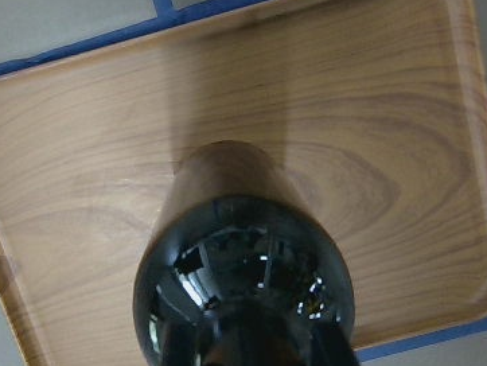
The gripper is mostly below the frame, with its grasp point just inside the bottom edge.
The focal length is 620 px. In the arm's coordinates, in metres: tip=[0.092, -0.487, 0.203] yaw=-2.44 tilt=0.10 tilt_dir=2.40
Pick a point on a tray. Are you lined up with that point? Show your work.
Tray: at (377, 123)
Where the gripper would land: (222, 158)
Gap right in the picture ~ 0.091 m
Gap up in the picture ~ 0.019 m
Picture right, in the arm's axes = (cos(yaw), sin(yaw)) = (cos(-2.44), sin(-2.44)) = (-0.764, -0.645)
Picture up, in the arm's axes = (-sin(yaw), cos(yaw)) = (0.645, -0.764)
Move = gap right * picture right + gap up * picture up = 0.091 * (-0.764, -0.645) + 0.019 * (0.645, -0.764) = (-0.057, -0.073) m
Target = tip + move = (0.092, -0.487) + (-0.057, -0.073) = (0.035, -0.560) m
Distance to move = sqrt((-0.057)**2 + (-0.073)**2) = 0.093 m
Lined up (within 0.02 m)? 0.093 >= 0.02, so no
